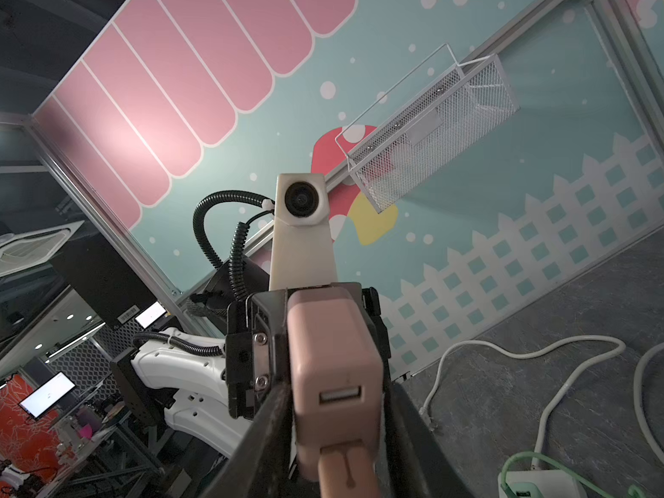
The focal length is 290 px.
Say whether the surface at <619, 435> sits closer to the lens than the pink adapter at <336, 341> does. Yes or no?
No
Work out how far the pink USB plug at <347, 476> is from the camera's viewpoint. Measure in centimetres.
7.9
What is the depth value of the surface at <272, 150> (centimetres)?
61.3
